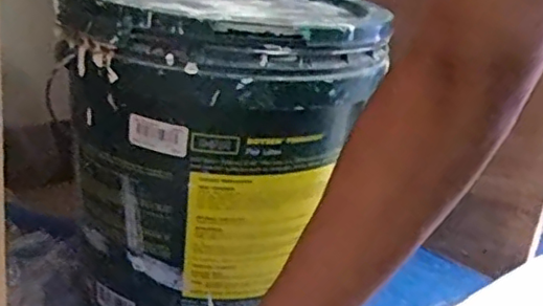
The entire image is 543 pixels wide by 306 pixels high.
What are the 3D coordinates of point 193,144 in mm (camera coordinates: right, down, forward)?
(-62, -7, 486)

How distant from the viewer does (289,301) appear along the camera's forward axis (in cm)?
39.6

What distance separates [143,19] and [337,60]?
0.15 m

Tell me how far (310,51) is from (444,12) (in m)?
0.12

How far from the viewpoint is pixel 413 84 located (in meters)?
0.39

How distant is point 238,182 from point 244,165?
18mm

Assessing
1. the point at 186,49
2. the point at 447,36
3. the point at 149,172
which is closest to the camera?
the point at 447,36

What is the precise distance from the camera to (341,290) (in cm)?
39.8

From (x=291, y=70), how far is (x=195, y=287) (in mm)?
208

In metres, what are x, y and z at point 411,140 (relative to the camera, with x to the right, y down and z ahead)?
(0.088, -0.008, 0.397)

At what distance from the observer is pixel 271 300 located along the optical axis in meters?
0.40

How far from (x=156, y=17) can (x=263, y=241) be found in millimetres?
210

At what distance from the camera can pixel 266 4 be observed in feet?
2.06

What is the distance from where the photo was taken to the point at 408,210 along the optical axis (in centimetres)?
40.2

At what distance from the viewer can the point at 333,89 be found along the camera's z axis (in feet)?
1.60

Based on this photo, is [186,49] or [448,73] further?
[186,49]

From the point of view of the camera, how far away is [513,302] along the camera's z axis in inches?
27.68

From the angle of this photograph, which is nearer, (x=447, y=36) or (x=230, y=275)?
(x=447, y=36)

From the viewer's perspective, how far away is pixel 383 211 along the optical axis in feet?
1.31

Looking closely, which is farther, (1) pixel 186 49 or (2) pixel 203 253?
(2) pixel 203 253

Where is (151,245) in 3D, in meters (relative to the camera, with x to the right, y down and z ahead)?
(-0.104, 0.080, 0.531)

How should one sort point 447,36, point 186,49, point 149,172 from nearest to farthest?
point 447,36 < point 186,49 < point 149,172

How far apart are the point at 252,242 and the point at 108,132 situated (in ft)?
0.51
